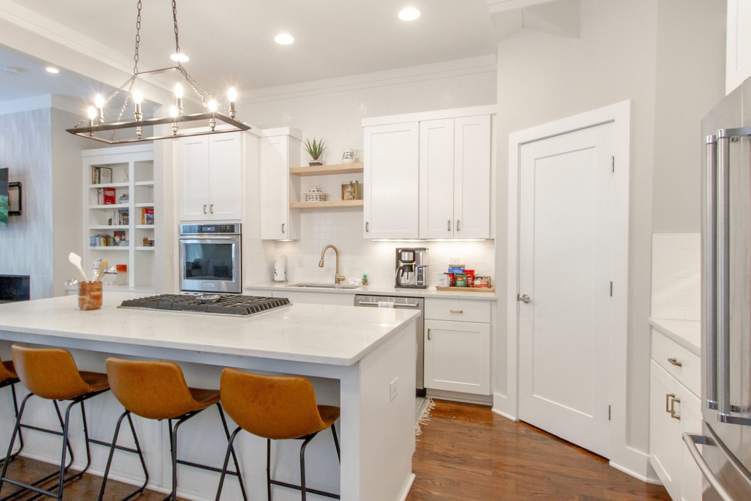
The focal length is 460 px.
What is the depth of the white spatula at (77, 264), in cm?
267.6
